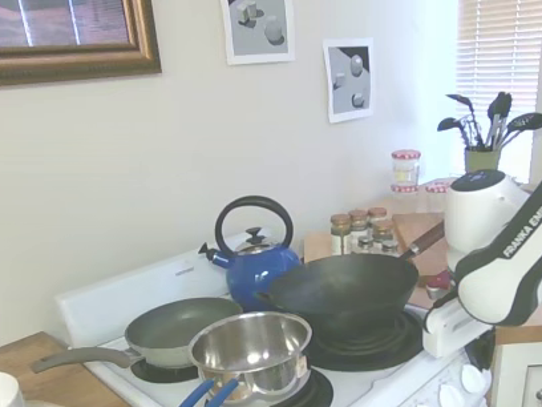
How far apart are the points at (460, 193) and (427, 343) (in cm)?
23.3
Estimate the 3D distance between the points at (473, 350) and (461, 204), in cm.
27.6
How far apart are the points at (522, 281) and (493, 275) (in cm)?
3.1
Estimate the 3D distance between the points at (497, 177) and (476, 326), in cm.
23.4
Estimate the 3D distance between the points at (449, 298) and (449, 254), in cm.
6.1
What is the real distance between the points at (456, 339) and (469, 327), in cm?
2.7
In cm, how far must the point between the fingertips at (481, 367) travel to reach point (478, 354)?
5.4
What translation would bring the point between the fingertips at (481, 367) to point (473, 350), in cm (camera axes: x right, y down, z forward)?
-2.5, -3.4, -3.6
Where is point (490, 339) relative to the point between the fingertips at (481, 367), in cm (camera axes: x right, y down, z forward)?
0.0, -5.1, -4.2
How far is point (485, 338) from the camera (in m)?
0.807
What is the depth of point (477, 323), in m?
0.767
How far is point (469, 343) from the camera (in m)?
0.819
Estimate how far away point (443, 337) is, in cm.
73.7
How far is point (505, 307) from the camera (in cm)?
57.0
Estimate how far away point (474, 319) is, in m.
0.760
